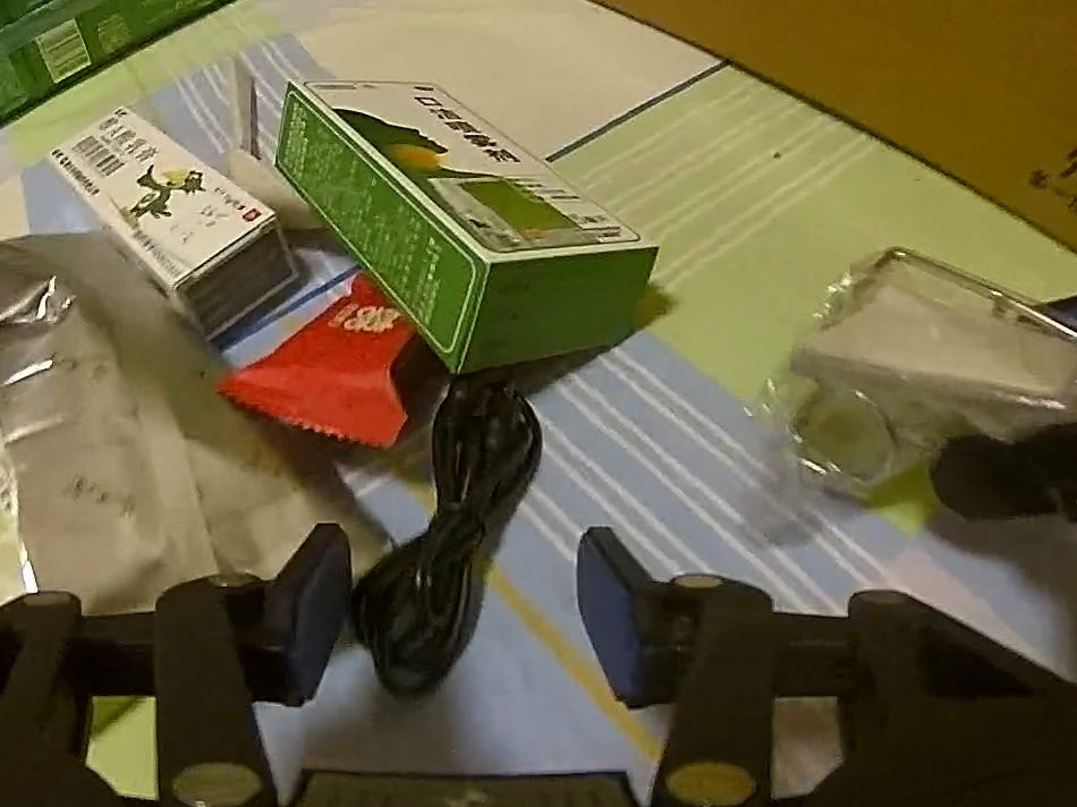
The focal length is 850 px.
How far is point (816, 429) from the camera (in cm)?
15.8
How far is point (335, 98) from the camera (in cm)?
24.6
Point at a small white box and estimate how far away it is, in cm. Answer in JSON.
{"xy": [186, 217], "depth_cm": 25.3}
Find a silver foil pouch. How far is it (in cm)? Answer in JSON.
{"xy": [71, 398], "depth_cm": 16.7}
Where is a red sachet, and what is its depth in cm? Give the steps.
Location: (333, 370)
Endpoints: (291, 426), (414, 328)
Size in the image = √((414 - 291)² + (426 - 328)²) = 157 px
Real size ≈ 3.8 cm
Distance from the camera = focal length × real size / size in the image = 850 × 3.8 / 157 = 20.6 cm
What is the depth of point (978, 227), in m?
0.232
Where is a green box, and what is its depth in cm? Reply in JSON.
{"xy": [468, 229], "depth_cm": 19.1}
